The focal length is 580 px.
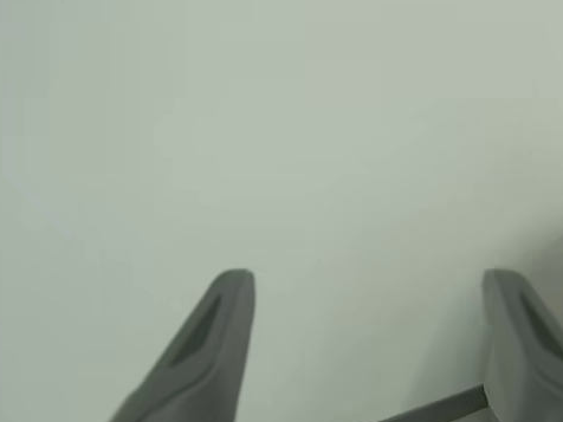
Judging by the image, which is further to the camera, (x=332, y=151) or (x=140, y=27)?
(x=332, y=151)

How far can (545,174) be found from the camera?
1.953 ft

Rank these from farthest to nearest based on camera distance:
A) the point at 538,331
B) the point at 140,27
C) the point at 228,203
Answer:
the point at 228,203 > the point at 140,27 > the point at 538,331

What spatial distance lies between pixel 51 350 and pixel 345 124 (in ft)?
0.943

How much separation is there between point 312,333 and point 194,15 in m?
0.317

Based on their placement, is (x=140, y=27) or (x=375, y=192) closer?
(x=140, y=27)

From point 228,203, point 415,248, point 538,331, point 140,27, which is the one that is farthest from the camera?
point 415,248

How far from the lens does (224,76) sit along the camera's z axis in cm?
42.4

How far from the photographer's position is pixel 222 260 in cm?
49.3

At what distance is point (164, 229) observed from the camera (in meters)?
0.461

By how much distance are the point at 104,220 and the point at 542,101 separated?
41.5 centimetres

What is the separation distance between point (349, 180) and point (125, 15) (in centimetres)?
22.0

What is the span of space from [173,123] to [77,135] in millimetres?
62

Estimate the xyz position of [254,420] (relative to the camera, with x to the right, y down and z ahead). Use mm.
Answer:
(-25, 210, 589)

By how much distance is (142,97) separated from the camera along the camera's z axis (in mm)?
410

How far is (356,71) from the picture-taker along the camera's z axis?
45.9 cm

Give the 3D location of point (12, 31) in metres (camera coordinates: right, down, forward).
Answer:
(-0.157, -0.106, 0.367)

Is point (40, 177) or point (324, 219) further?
point (324, 219)

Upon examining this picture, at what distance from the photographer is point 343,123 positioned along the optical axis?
18.74 inches

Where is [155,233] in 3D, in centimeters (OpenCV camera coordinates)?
(-9.3, 1.8, 46.0)

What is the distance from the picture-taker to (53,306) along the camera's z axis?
456mm

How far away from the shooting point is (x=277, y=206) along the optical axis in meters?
0.489

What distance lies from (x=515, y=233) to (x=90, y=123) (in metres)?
0.449
